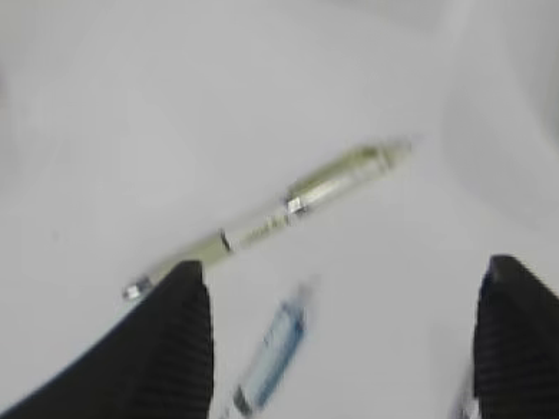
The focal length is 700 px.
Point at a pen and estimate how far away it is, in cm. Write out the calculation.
Location: (363, 164)
Endpoints: (123, 294), (407, 141)
Span in the image = sqrt((407 - 123)^2 + (294 - 141)^2) = 323 px
Physical span ≈ 15.0 cm
Distance from the camera = focal length * physical span / span in the image = 700 * 15.0 / 323 = 32.5 cm
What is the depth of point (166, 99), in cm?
33.5
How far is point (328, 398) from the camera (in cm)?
32.3
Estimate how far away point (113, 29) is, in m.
0.34
